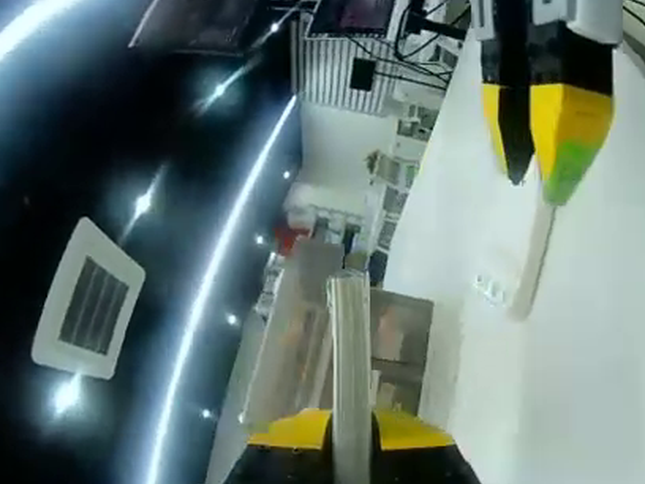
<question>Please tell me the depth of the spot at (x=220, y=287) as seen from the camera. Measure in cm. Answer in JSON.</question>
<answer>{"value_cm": 458}</answer>
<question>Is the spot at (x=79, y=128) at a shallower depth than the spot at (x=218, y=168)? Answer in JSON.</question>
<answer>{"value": true}</answer>
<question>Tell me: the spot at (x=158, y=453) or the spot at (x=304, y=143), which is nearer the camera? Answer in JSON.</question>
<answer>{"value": "spot at (x=158, y=453)"}</answer>
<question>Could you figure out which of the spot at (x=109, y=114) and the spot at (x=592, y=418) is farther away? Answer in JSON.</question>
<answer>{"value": "spot at (x=109, y=114)"}</answer>
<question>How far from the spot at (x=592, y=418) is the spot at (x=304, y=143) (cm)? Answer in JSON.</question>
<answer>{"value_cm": 625}</answer>
